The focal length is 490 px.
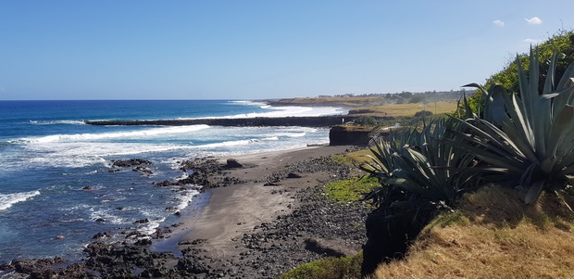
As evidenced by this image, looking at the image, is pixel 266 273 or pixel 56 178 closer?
pixel 266 273

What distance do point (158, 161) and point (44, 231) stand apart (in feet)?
59.9

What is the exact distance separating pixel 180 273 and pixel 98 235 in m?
4.97

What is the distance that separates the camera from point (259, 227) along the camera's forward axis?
16.0m

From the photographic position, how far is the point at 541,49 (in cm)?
1205

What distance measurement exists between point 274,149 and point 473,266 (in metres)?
36.9

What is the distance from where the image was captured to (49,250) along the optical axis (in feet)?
48.1

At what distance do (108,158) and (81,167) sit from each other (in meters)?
4.43

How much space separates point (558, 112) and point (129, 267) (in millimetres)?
11199

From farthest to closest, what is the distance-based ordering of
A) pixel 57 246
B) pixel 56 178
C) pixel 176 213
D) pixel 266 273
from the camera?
pixel 56 178 → pixel 176 213 → pixel 57 246 → pixel 266 273

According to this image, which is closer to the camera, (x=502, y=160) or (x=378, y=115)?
(x=502, y=160)

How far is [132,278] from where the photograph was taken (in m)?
12.3

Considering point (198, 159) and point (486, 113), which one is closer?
point (486, 113)

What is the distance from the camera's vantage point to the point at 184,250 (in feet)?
47.0

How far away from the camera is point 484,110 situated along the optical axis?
6.81 m

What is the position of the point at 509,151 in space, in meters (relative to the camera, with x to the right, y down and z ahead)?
(2.72, 0.15, 5.95)

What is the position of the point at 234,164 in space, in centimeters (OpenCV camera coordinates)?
(-330, 158, 3078)

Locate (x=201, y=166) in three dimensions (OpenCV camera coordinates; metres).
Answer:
(-5.50, 1.72, 31.30)

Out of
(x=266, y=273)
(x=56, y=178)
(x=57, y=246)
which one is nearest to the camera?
(x=266, y=273)

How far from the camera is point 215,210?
768 inches

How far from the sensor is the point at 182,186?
82.2 feet

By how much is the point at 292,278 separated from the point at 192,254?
6.88m

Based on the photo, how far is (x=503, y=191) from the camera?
5660mm
